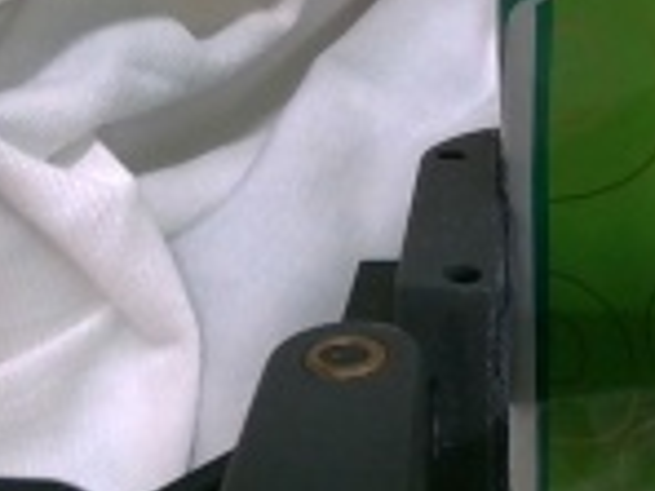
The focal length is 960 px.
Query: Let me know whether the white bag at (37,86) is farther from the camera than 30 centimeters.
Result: no
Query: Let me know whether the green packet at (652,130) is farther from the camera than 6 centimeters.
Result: yes
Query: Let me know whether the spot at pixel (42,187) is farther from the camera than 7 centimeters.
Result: yes
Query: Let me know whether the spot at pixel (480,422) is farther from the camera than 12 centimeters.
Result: no
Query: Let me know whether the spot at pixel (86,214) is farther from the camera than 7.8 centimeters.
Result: yes
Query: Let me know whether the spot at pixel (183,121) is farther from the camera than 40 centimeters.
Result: no
